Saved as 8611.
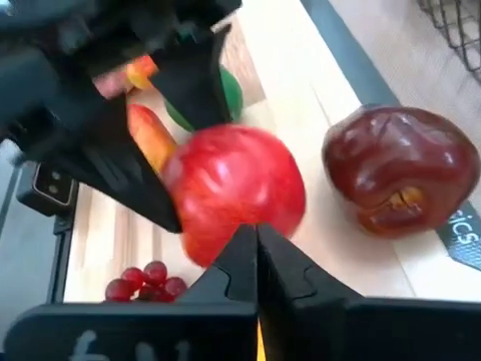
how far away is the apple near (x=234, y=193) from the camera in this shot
15.4cm
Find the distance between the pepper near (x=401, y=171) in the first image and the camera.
16.4cm
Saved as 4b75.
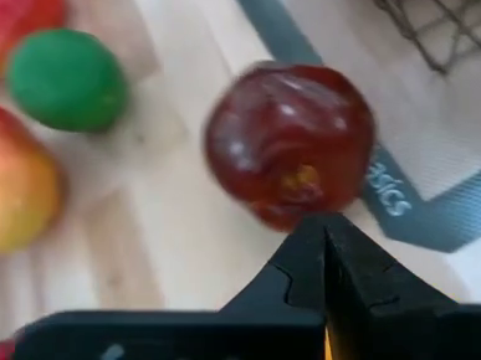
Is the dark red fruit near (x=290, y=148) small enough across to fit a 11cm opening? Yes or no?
yes
